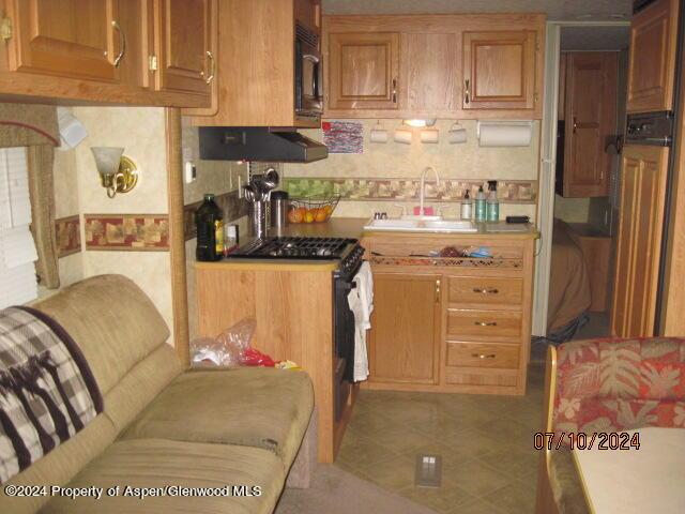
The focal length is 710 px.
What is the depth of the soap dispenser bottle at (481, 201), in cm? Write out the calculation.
Edges: (480, 185), (480, 222)
Actual size ≈ 23.5 cm
Size in pixels = 222 - 185 = 37 px
Depth = focal length × actual size / size in pixels = 710 × 23.5 / 37 = 450.9 cm
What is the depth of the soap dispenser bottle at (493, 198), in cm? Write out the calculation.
Edges: (493, 180), (493, 222)
Actual size ≈ 26.9 cm
Size in pixels = 222 - 180 = 42 px
Depth = focal length × actual size / size in pixels = 710 × 26.9 / 42 = 454.7 cm
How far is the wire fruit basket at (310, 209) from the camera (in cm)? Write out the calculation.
Edges: (288, 207), (338, 203)
Actual size ≈ 32.3 cm
Size in pixels = √((338 - 288)² + (207 - 203)²) = 50 px
Depth = focal length × actual size / size in pixels = 710 × 32.3 / 50 = 458.7 cm
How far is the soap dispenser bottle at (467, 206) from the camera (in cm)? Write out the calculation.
Edges: (467, 188), (466, 220)
Actual size ≈ 20.4 cm
Size in pixels = √((467 - 466)² + (220 - 188)²) = 32 px
Depth = focal length × actual size / size in pixels = 710 × 20.4 / 32 = 452.6 cm
